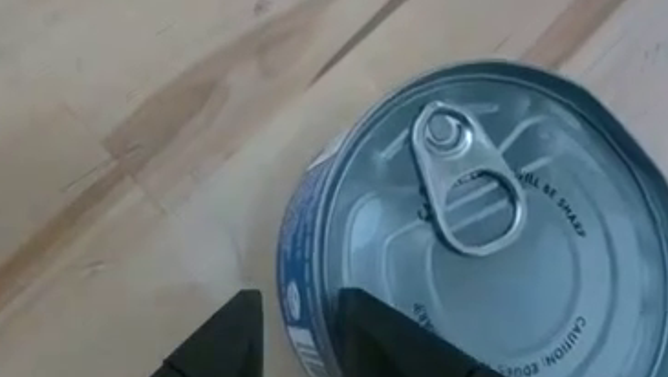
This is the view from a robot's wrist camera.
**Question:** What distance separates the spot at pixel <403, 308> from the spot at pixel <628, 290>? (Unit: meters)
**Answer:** 0.050

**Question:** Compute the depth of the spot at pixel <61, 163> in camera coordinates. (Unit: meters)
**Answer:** 0.127

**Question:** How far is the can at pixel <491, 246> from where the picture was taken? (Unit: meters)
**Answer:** 0.125

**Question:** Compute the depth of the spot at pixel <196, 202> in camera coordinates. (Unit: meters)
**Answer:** 0.136

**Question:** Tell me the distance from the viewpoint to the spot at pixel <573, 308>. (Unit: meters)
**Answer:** 0.130

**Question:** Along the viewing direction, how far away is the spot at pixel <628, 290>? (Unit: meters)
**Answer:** 0.134

